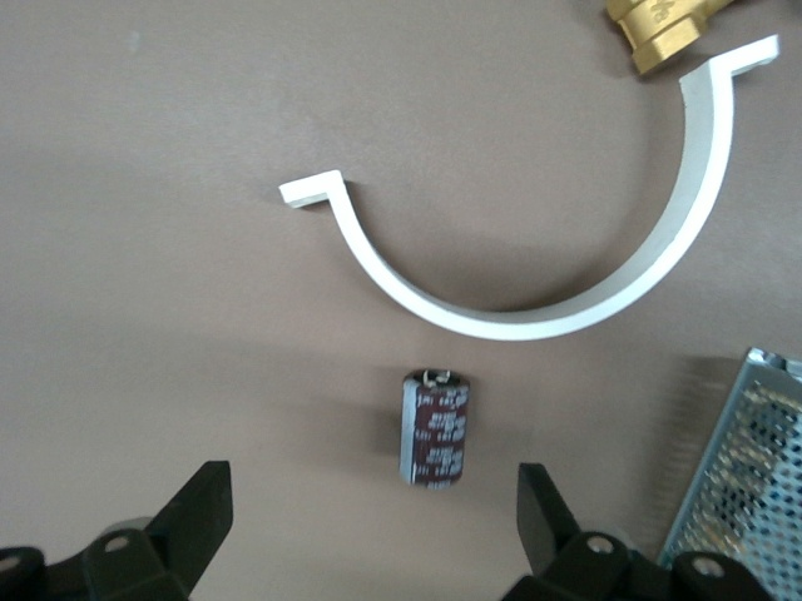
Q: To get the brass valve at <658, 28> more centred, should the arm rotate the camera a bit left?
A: no
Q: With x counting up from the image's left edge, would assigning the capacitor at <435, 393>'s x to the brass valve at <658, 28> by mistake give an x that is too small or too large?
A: too small
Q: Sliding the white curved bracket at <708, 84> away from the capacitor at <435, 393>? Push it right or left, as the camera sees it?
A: right
